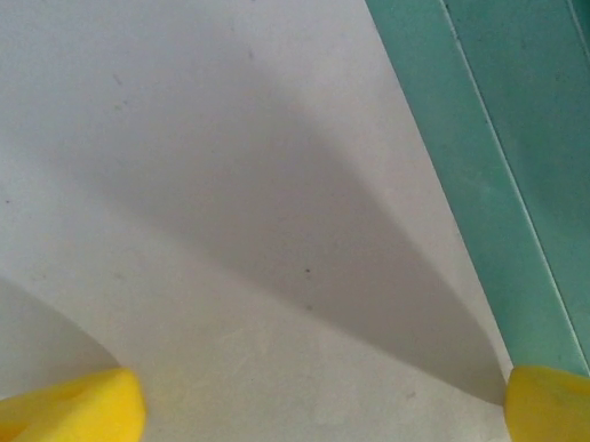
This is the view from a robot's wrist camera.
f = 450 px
| the point at (263, 211) depth estimate | 85 millimeters. |
| the point at (244, 32) depth from viewpoint | 79 millimeters. |
| camera-to-point at (126, 25) distance | 79 millimeters. |
| camera-to-point at (446, 303) distance | 88 millimeters. |
| measured distance the point at (446, 303) to the point at (36, 130) | 83 millimeters. |
| the point at (457, 284) z distance from camera | 88 millimeters. |
| distance between the point at (263, 211) and the point at (57, 200) | 38 millimeters. |
